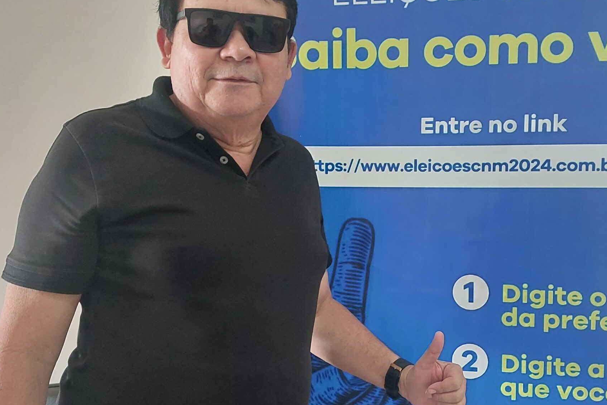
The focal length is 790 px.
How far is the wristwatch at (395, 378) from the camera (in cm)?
121.0
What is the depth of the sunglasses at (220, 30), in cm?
112.8
